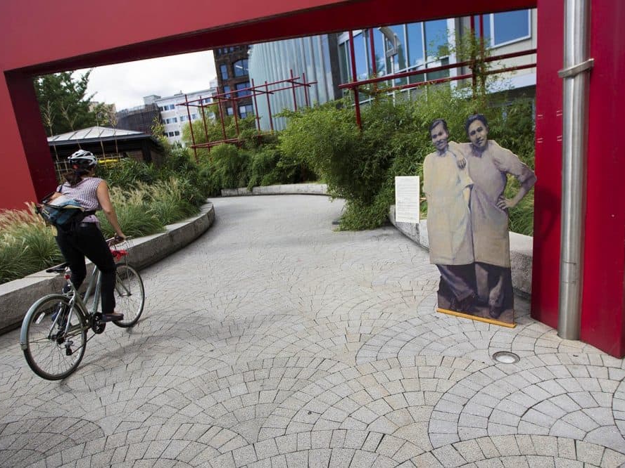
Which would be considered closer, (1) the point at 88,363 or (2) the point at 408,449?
(2) the point at 408,449

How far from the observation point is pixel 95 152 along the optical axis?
1705 cm

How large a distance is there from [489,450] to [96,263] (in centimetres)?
372

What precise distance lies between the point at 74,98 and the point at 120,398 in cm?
2500

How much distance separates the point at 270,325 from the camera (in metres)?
4.39

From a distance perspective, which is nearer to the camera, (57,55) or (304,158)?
(57,55)

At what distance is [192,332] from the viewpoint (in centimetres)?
446

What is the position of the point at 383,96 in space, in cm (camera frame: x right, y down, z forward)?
(154, -298, 924)

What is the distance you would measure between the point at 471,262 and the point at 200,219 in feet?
25.1

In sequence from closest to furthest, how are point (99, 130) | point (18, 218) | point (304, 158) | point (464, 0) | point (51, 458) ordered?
point (51, 458)
point (464, 0)
point (18, 218)
point (304, 158)
point (99, 130)

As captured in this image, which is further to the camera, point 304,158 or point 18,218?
point 304,158

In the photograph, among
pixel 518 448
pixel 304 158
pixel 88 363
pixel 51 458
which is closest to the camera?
pixel 518 448

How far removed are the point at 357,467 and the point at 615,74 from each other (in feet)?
9.79

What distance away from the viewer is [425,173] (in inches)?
160

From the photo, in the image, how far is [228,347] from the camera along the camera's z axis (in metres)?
4.00

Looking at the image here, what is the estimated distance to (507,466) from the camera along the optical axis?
2.20 meters

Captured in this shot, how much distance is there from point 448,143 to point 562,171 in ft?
3.26

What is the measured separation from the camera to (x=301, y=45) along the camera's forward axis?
2449cm

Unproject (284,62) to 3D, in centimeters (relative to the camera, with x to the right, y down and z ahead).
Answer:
(-174, -1087, 2710)

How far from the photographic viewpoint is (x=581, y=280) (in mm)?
3221

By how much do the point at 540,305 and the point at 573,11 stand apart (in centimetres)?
232

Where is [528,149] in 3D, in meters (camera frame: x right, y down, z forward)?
(3.93, -1.54, 7.67)

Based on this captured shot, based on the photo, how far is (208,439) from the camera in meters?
2.71
